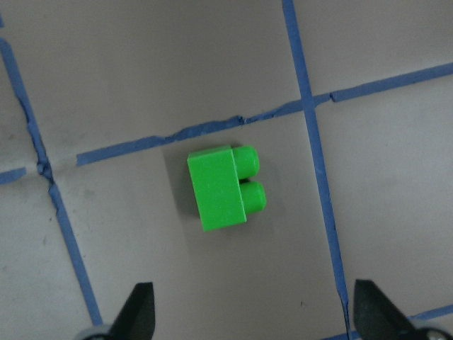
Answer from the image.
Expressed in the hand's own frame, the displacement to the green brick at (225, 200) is 0.014 m left, 0.020 m up and 0.114 m forward.
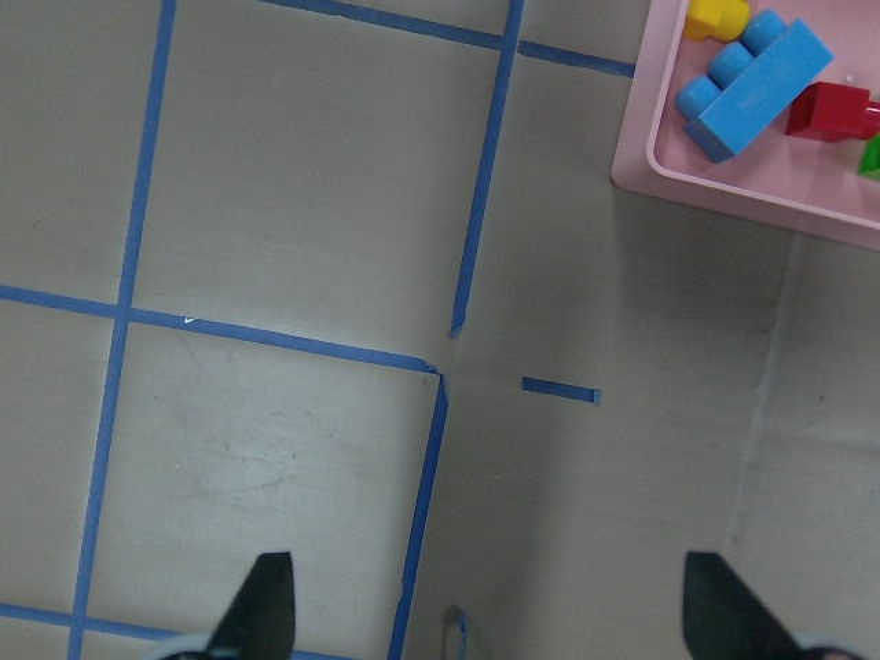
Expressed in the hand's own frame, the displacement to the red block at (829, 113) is 0.249 m right, 0.175 m up and 0.297 m forward.
